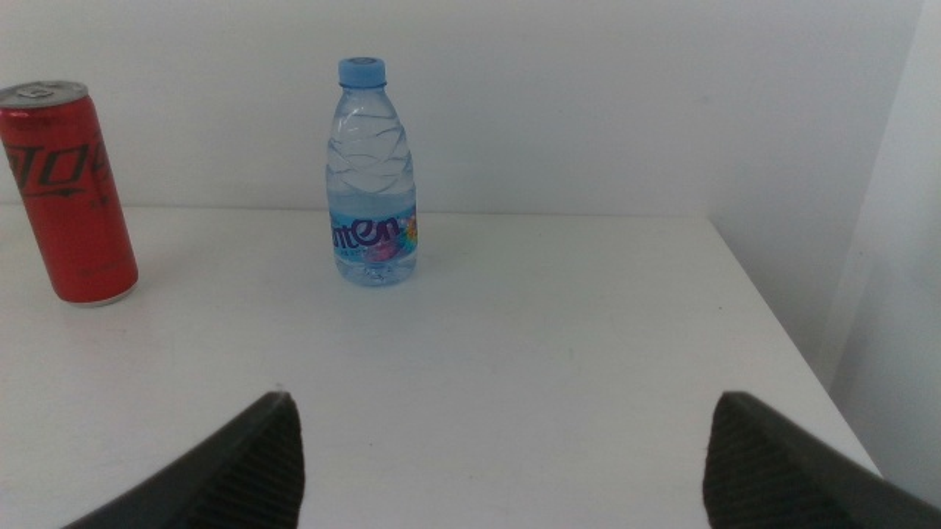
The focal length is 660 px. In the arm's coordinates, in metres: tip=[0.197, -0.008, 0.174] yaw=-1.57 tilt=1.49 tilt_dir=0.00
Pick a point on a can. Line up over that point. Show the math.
Can: pixel (68, 190)
Going straight down, the gripper lands: below the image
Gap right in the image ≈ -0.274 m
Gap up in the image ≈ 0.326 m
Image right, in the arm's axes = (cos(yaw), sin(yaw)) = (cos(-1.57), sin(-1.57)) = (0.001, -1.000)
Image up, in the arm's axes = (-sin(yaw), cos(yaw)) = (1.000, 0.001)
Move = gap right × image right + gap up × image up = -0.274 × (0.001, -1.000) + 0.326 × (1.000, 0.001) = (0.326, 0.274) m
New position = tip + move = (0.197, -0.008) + (0.326, 0.274) = (0.523, 0.266) m
Distance to move = √(0.326² + 0.274²) = 0.426 m
Lined up before moving (within 0.02 m)? 0.426 ≥ 0.02, so no
